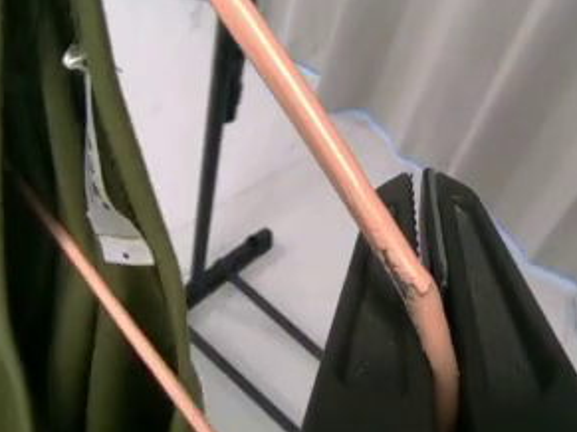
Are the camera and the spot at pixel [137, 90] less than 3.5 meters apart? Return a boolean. True
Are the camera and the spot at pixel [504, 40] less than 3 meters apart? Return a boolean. True
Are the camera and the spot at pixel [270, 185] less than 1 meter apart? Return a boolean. False
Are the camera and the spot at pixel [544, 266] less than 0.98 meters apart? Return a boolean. False
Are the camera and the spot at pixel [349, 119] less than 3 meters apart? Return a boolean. True
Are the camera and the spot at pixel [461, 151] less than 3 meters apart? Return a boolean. True
